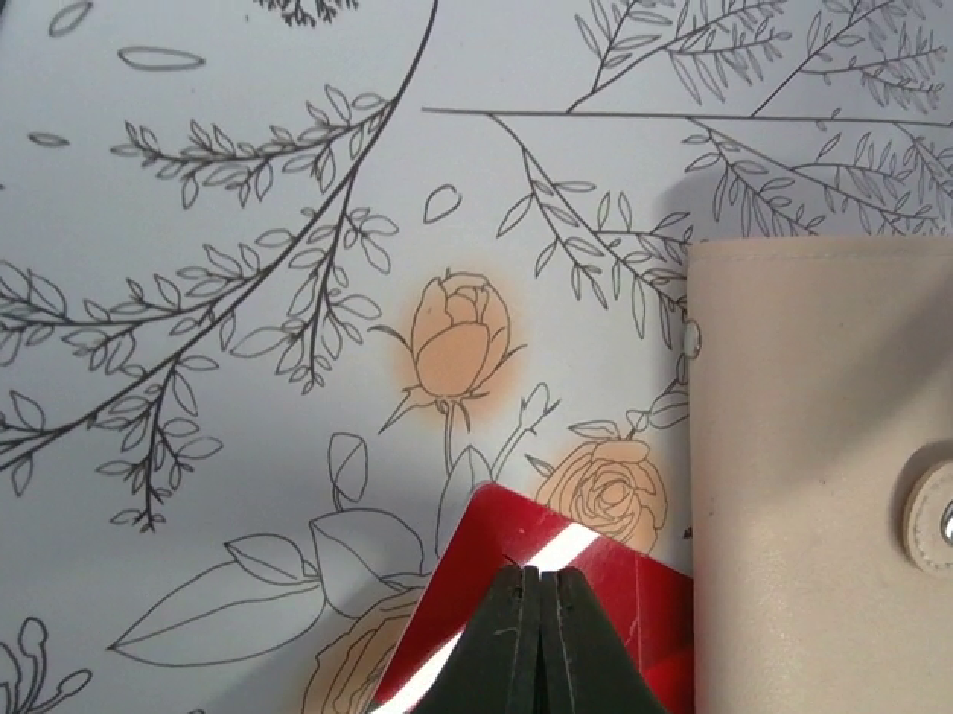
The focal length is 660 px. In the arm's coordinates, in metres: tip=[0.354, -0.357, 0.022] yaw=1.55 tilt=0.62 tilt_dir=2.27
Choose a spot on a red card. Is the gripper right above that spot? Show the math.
Red card: at (510, 529)
Where the gripper would land: (507, 575)
Offset right in the picture ~ 0.001 m
Offset up in the picture ~ 0.007 m
Picture right, in the arm's axes = (cos(yaw), sin(yaw)) = (cos(1.55), sin(1.55)) = (0.021, 1.000)
Picture up, in the arm's axes = (-sin(yaw), cos(yaw)) = (-1.000, 0.021)
Move = offset right * picture right + offset up * picture up = 0.001 * (0.021, 1.000) + 0.007 * (-1.000, 0.021) = (-0.007, 0.001) m
Target = tip + move = (0.354, -0.357) + (-0.007, 0.001) = (0.347, -0.356) m
Distance to move = sqrt((-0.007)**2 + 0.001**2) = 0.007 m
Lined up (within 0.02 m)? 0.007 < 0.02, so yes
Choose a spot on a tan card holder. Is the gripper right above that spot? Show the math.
Tan card holder: at (856, 501)
Where the gripper would land: (507, 575)
Offset right in the picture ~ 0.059 m
Offset up in the picture ~ 0.008 m
Picture right, in the arm's axes = (cos(yaw), sin(yaw)) = (cos(1.55), sin(1.55)) = (0.021, 1.000)
Picture up, in the arm's axes = (-sin(yaw), cos(yaw)) = (-1.000, 0.021)
Move = offset right * picture right + offset up * picture up = 0.059 * (0.021, 1.000) + 0.008 * (-1.000, 0.021) = (-0.007, 0.059) m
Target = tip + move = (0.354, -0.357) + (-0.007, 0.059) = (0.347, -0.298) m
Distance to move = sqrt((-0.007)**2 + 0.059**2) = 0.059 m
Lined up (within 0.02 m)? 0.059 >= 0.02, so no
